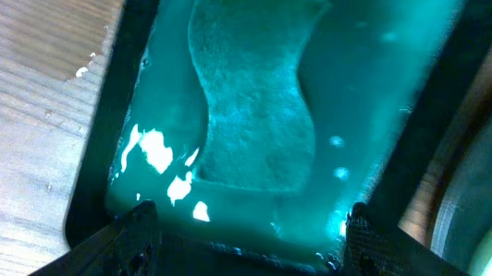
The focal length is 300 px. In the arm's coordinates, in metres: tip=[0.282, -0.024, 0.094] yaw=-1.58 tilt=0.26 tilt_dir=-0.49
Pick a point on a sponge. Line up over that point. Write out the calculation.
Sponge: pixel (252, 103)
Where the gripper would land: (235, 142)
Offset right in the picture ≈ 0.009 m
Offset up in the picture ≈ 0.022 m
Picture right, in the arm's axes = (cos(yaw), sin(yaw)) = (cos(-1.58), sin(-1.58)) = (-0.009, -1.000)
Picture up, in the arm's axes = (-sin(yaw), cos(yaw)) = (1.000, -0.009)
Move = offset right × picture right + offset up × picture up = 0.009 × (-0.009, -1.000) + 0.022 × (1.000, -0.009) = (0.022, -0.009) m
Target = tip + move = (0.282, -0.024) + (0.022, -0.009) = (0.304, -0.033) m
Distance to move = √(0.022² + (-0.009)²) = 0.024 m
Lined up before the move (within 0.02 m)? 0.024 ≥ 0.02, so no
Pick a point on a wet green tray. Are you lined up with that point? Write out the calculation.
Wet green tray: pixel (120, 92)
Where the gripper would land: (235, 142)
Offset right in the picture ≈ -0.068 m
Offset up in the picture ≈ 0.023 m
Picture right, in the arm's axes = (cos(yaw), sin(yaw)) = (cos(-1.58), sin(-1.58)) = (-0.009, -1.000)
Picture up, in the arm's axes = (-sin(yaw), cos(yaw)) = (1.000, -0.009)
Move = offset right × picture right + offset up × picture up = -0.068 × (-0.009, -1.000) + 0.023 × (1.000, -0.009) = (0.024, 0.068) m
Target = tip + move = (0.282, -0.024) + (0.024, 0.068) = (0.306, 0.044) m
Distance to move = √(0.024² + 0.068²) = 0.072 m
Lined up (within 0.02 m)? 0.072 ≥ 0.02, so no
